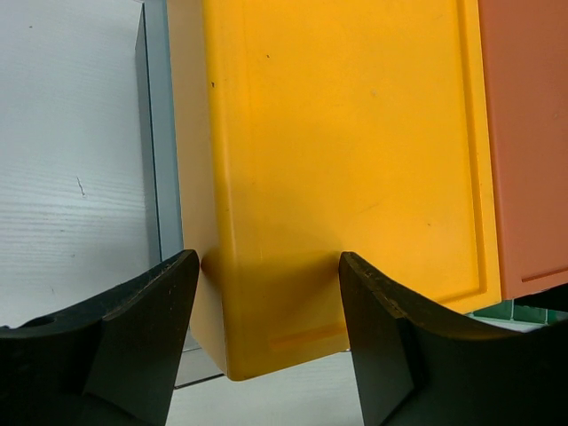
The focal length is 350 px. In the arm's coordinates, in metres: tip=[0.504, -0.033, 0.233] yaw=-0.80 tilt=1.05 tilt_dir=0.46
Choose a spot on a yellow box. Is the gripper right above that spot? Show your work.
Yellow box: at (346, 120)
Spot straight below the gripper: (267, 258)
Error right in the picture ≈ 0.027 m
Error up in the picture ≈ 0.060 m
Picture right, in the arm's axes = (cos(yaw), sin(yaw)) = (cos(-0.80), sin(-0.80)) = (0.697, -0.717)
Picture up, in the arm's axes = (-sin(yaw), cos(yaw)) = (0.717, 0.697)
Move = error right * picture right + error up * picture up = 0.027 * (0.697, -0.717) + 0.060 * (0.717, 0.697) = (0.062, 0.022) m
Goal = tip + move = (0.504, -0.033) + (0.062, 0.022) = (0.566, -0.011) m
Length of the move = sqrt(0.062^2 + 0.022^2) = 0.066 m
Lined up (within 0.02 m)? 0.066 >= 0.02, so no
